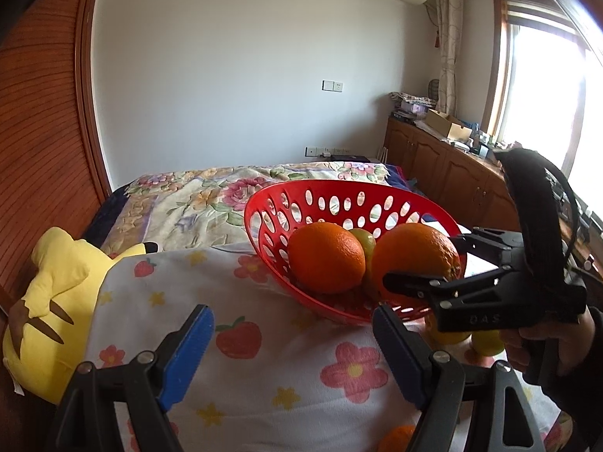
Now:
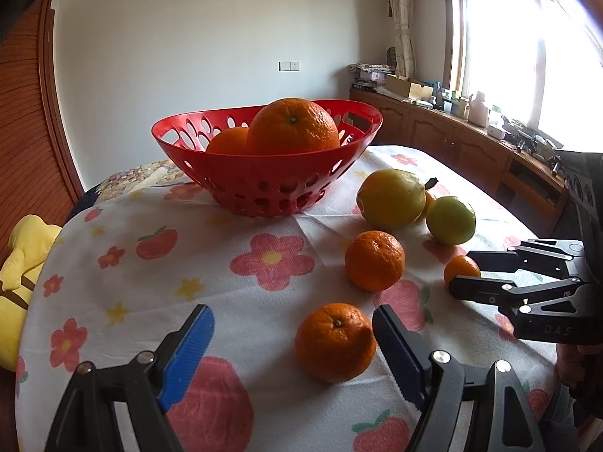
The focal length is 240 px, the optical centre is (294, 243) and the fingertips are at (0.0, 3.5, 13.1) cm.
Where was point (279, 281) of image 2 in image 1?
[362, 393]
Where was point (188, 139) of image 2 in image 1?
[269, 221]
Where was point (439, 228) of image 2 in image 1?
[477, 344]
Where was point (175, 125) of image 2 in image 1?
[259, 204]
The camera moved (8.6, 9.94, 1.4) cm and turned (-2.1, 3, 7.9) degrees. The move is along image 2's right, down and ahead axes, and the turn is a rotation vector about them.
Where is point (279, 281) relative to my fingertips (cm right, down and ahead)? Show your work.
In image 1: (362, 393)
Lens distortion: too large to triangulate
Estimated depth: about 18.6 cm
Right of the camera = (x - centre x) * depth / focal length = (279 - 294) * 18.6 / 240 = -1.2 cm
Down from the camera = (y - centre y) * depth / focal length = (281 - 243) * 18.6 / 240 = 2.9 cm
Offset = (right, down, depth) - fingertips = (-1.2, 2.9, 18.6) - (0.0, 3.5, 13.1) = (-1.2, -0.6, 5.5) cm
Would closing now pinch that exact spot? no
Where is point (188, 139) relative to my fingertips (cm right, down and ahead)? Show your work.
In image 1: (269, 221)
Lens distortion: too large to triangulate
Estimated depth: about 26.2 cm
Right of the camera: about -13.5 cm
Down from the camera: about -13.2 cm
Offset = (right, down, depth) - fingertips = (-13.5, -13.2, 26.2) - (0.0, 3.5, 13.1) = (-13.5, -16.7, 13.1) cm
Would closing now pinch that exact spot? no
